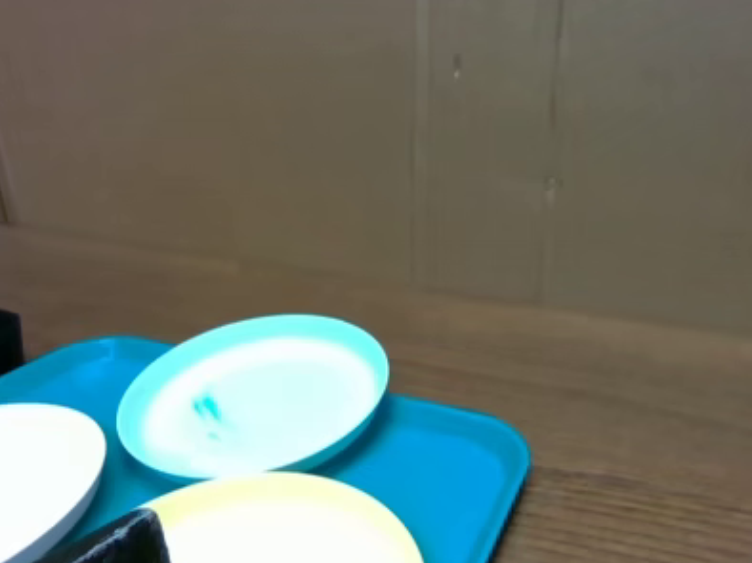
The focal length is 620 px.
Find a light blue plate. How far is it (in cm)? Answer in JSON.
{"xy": [256, 399], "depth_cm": 46.1}
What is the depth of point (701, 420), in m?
0.45
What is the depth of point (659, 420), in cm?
45.4
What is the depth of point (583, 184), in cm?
58.8
